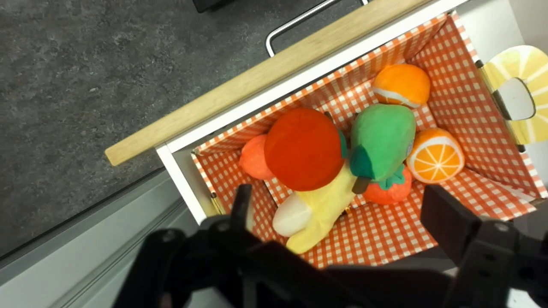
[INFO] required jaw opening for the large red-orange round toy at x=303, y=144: 7.7 centimetres
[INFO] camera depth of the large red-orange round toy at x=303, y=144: 28.8 centimetres
